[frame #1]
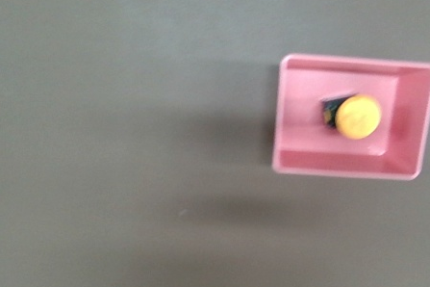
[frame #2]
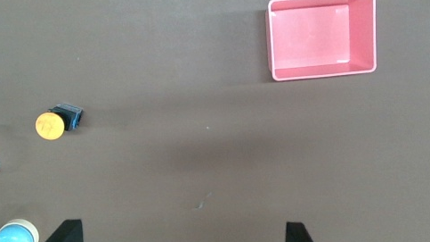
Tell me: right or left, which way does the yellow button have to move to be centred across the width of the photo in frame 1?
Left.
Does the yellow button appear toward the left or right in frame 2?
Left.
